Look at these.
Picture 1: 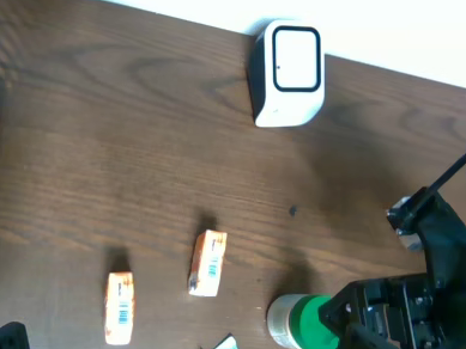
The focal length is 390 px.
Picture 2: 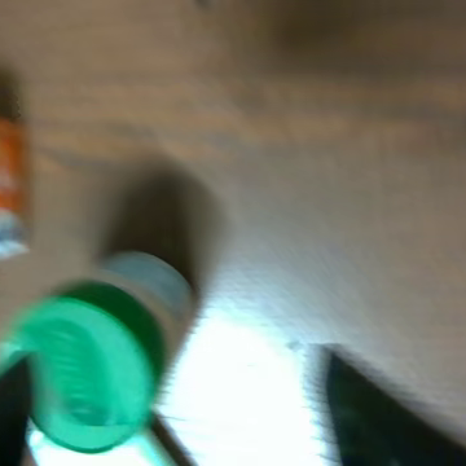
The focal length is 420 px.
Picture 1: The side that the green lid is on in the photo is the right.
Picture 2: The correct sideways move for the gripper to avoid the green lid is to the right.
